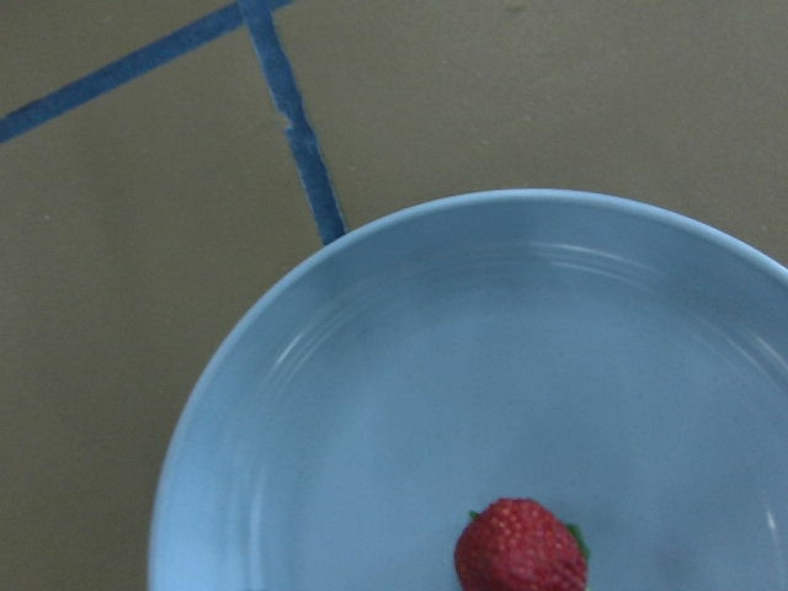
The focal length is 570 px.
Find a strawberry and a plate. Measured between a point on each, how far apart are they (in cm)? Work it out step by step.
Strawberry: pixel (515, 547), depth ≈ 14.8 cm
Plate: pixel (575, 351), depth ≈ 15.8 cm
Difference in the image plane ≈ 5.3 cm
Depth difference = 15.8 − 14.8 = 1.0 cm
Straight-line distance = √(difference in the image plane² + depth difference²) = √(5.3² + 1.0²) = 5.4 cm
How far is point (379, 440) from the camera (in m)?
0.167
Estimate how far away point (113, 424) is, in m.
0.190
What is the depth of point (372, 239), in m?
0.157
